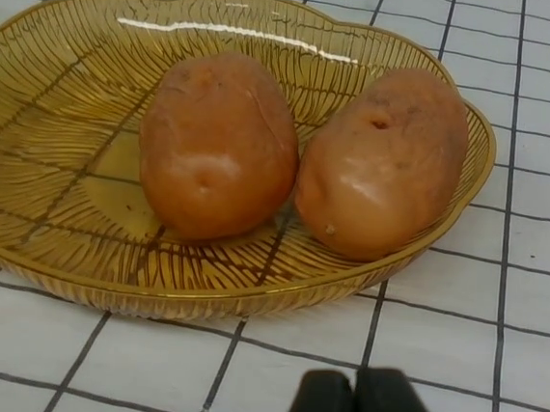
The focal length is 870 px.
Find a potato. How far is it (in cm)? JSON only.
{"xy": [218, 137], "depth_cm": 32.9}
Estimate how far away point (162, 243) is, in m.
0.36
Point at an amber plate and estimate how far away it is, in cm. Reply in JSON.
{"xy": [25, 94], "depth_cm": 42.5}
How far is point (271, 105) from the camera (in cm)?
35.1
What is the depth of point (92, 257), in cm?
34.8
